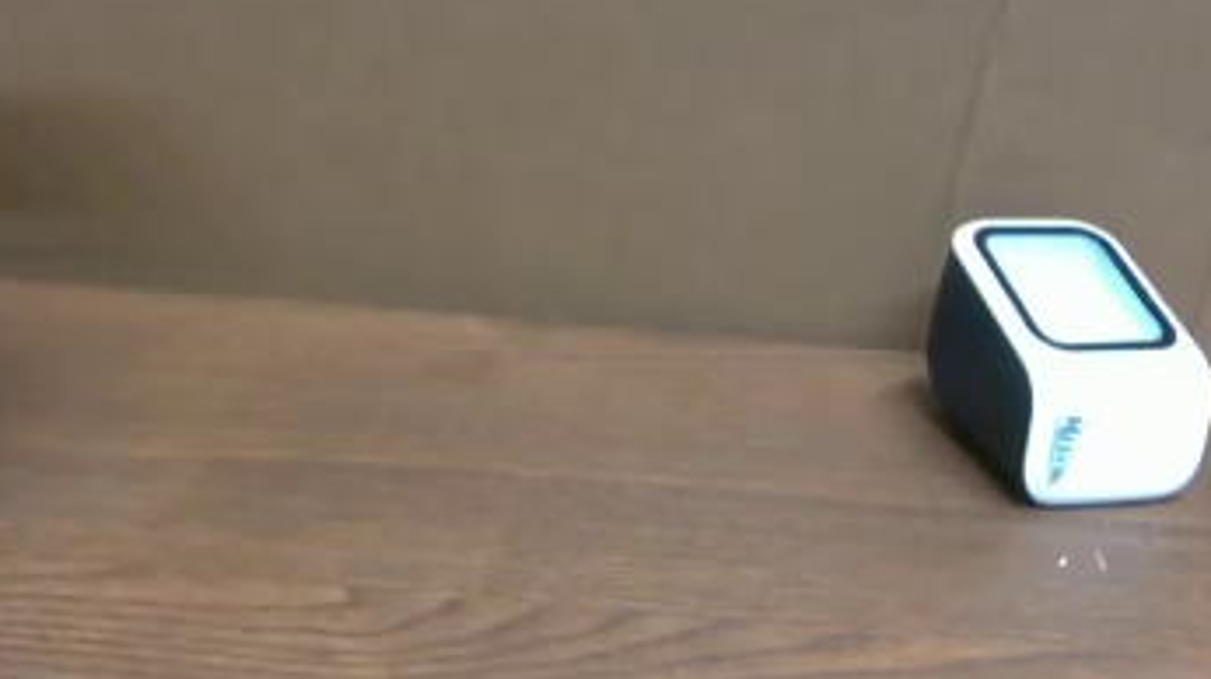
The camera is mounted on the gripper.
Operator: Quick check: the white barcode scanner wider than 7cm?
[A] No [B] Yes
Robot: [B] Yes
